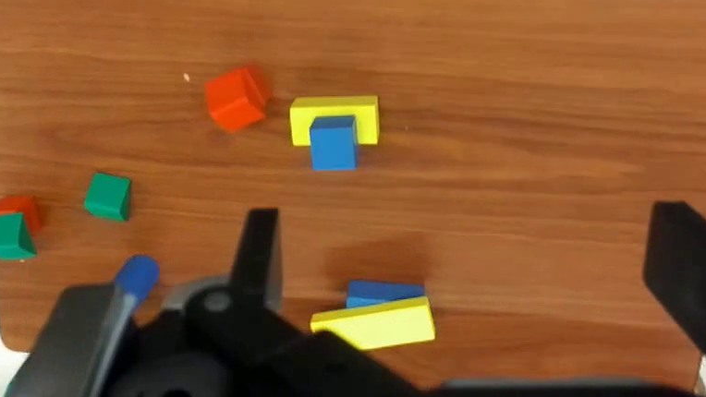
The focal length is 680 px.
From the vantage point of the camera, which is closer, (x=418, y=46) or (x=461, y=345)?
(x=418, y=46)

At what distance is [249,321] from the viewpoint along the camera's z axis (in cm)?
11.0

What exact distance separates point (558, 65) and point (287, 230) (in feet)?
0.782

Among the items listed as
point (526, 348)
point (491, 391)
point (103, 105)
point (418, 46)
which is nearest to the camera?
point (491, 391)

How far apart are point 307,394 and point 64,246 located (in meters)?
0.533

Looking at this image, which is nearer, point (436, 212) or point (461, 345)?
point (436, 212)

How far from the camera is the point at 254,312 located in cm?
11.3

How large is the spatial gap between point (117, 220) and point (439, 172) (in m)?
0.256

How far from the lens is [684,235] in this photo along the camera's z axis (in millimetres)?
146

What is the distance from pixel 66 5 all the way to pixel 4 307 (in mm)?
278

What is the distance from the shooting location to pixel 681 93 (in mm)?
454

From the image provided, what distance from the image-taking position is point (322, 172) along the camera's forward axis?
515mm

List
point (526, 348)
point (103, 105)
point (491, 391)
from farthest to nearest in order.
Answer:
point (526, 348) > point (103, 105) > point (491, 391)

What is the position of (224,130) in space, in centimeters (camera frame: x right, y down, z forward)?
(-9.7, -5.2, 51.0)

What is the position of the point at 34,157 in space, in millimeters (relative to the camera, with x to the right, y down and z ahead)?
(-252, -33, 537)

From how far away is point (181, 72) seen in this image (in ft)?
1.624

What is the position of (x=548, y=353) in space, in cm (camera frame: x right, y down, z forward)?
(15.7, 12.4, 55.5)

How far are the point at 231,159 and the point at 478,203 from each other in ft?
0.624

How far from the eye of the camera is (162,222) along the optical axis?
0.549 meters

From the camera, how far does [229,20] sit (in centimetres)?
47.5

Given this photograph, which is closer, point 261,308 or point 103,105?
point 261,308

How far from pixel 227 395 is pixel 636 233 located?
1.459 ft

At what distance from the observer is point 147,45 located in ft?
1.607
